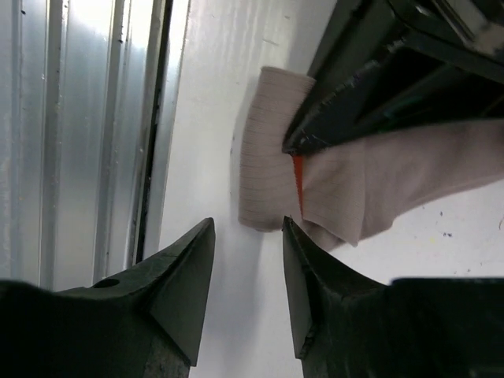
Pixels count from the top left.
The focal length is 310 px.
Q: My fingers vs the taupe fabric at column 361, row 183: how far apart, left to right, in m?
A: right: 0.063 m
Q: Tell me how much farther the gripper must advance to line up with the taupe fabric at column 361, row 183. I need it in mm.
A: 33 mm
